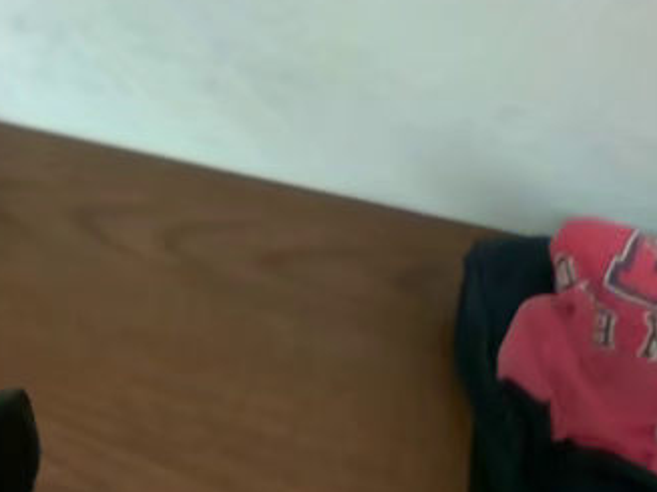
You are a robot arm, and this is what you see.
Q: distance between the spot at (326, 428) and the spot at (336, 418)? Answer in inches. Best guess: 0.5 in.
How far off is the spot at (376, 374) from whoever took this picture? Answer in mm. Depth: 583 mm.
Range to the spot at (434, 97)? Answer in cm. About 58.2 cm.
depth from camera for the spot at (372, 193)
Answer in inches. Approximately 27.4 in.
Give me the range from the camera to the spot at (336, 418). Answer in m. The spot at (336, 418) sits about 0.555 m away.
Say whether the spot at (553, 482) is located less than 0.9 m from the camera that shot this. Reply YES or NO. YES
